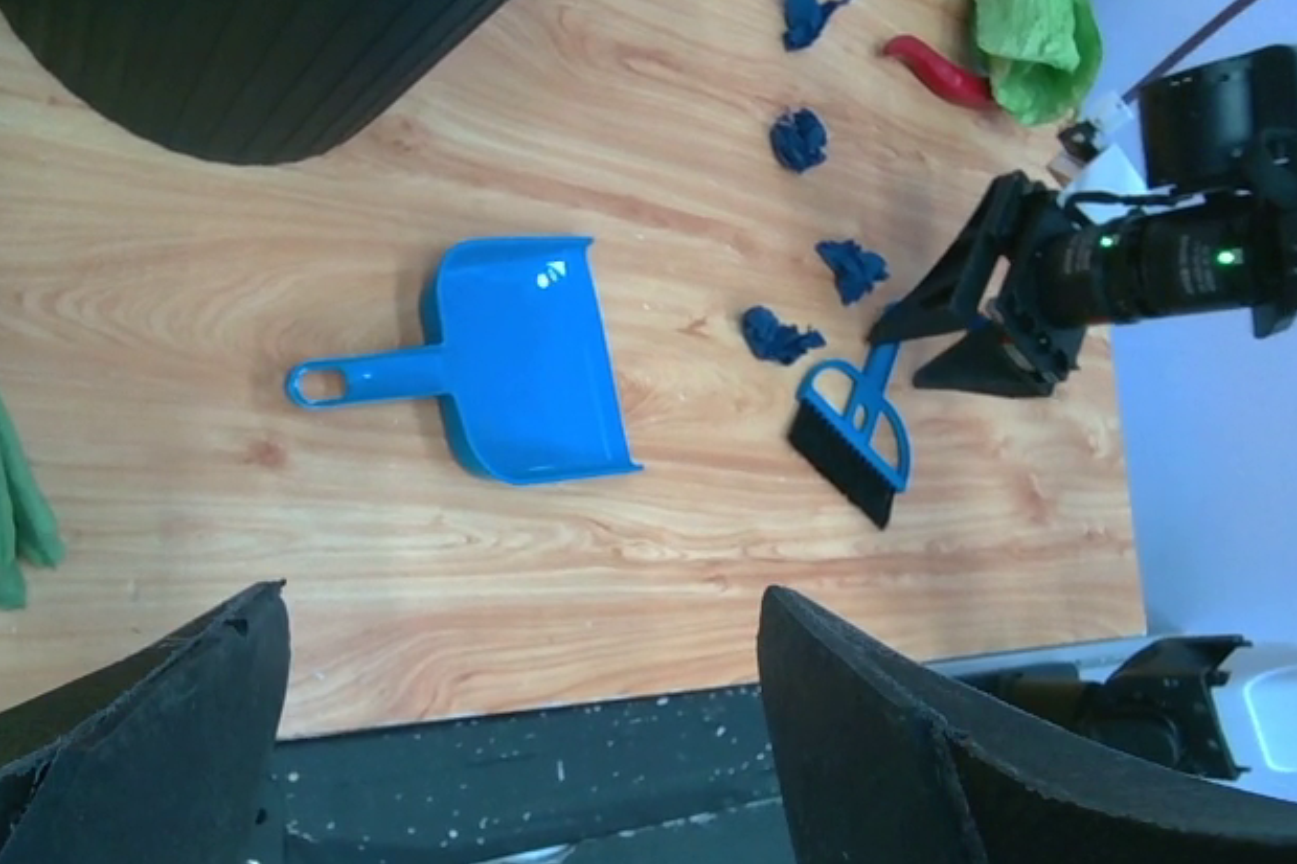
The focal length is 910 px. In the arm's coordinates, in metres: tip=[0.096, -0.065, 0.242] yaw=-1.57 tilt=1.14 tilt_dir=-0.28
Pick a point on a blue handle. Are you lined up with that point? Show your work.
Blue handle: at (385, 377)
Where the gripper would land if lowered straight down: (194, 624)
Error right in the picture ~ 0.067 m
Error up in the picture ~ 0.106 m
Picture right, in the arm's axes = (cos(yaw), sin(yaw)) = (cos(-1.57), sin(-1.57)) = (0.001, -1.000)
Picture up, in the arm's axes = (-sin(yaw), cos(yaw)) = (1.000, 0.001)
Move = error right * picture right + error up * picture up = 0.067 * (0.001, -1.000) + 0.106 * (1.000, 0.001) = (0.106, -0.067) m
New position = tip + move = (0.096, -0.065) + (0.106, -0.067) = (0.202, -0.132) m
Distance to move = sqrt(0.106**2 + (-0.067)**2) = 0.125 m
Lined up (within 0.02 m)? 0.125 >= 0.02, so no
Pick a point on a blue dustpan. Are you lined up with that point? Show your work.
Blue dustpan: at (509, 362)
Where the gripper would land if lowered straight down: (194, 624)
Error right in the picture ~ 0.139 m
Error up in the picture ~ 0.131 m
Picture right, in the arm's axes = (cos(yaw), sin(yaw)) = (cos(-1.57), sin(-1.57)) = (0.001, -1.000)
Picture up, in the arm's axes = (-sin(yaw), cos(yaw)) = (1.000, 0.001)
Move = error right * picture right + error up * picture up = 0.139 * (0.001, -1.000) + 0.131 * (1.000, 0.001) = (0.131, -0.139) m
New position = tip + move = (0.096, -0.065) + (0.131, -0.139) = (0.227, -0.204) m
Distance to move = sqrt(0.131**2 + (-0.139)**2) = 0.191 m
Lined up (within 0.02 m)? 0.191 >= 0.02, so no
